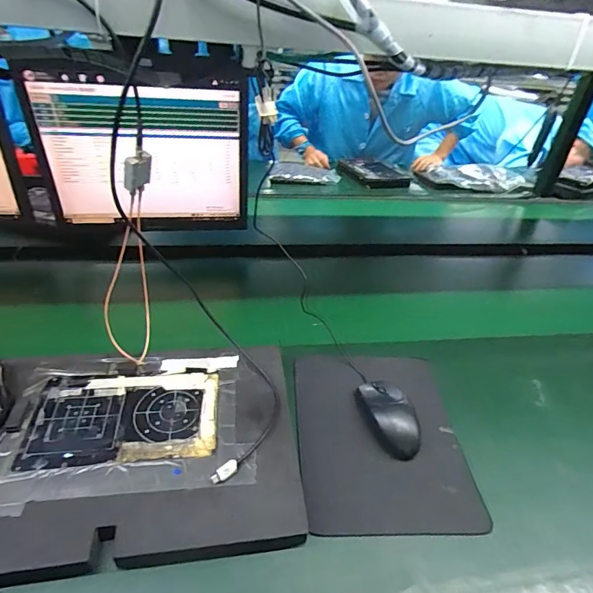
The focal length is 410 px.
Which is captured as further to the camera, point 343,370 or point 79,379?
point 343,370

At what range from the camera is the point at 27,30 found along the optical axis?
375 mm

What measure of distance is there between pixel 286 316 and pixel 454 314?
1.021 feet

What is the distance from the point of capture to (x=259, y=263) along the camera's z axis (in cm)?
86.6

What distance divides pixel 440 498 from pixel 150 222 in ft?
2.201

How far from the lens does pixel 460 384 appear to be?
0.595 metres

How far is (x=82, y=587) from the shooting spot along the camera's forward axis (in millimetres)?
373

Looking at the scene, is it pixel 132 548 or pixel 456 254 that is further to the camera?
pixel 456 254

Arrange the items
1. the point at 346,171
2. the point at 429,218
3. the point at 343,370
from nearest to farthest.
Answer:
the point at 343,370 < the point at 429,218 < the point at 346,171

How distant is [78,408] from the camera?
0.482 metres

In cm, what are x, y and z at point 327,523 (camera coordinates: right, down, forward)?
(3.2, 24.0, 43.5)

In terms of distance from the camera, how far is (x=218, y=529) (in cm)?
39.5

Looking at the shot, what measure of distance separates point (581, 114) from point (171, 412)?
126.9 cm

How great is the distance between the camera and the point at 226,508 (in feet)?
1.351

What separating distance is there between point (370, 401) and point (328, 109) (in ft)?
3.818

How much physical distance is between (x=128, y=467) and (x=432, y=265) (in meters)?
0.754

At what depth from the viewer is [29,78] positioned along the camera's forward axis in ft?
1.961

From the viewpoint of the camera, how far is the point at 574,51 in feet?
1.464

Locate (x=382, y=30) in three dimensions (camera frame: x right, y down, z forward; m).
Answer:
(0.081, -0.249, 0.385)

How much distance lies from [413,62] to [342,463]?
1.487 feet

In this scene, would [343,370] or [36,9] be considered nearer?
[36,9]

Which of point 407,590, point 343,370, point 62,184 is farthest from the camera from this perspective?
point 62,184

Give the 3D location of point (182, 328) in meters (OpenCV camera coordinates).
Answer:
(-0.191, 0.053, 0.686)
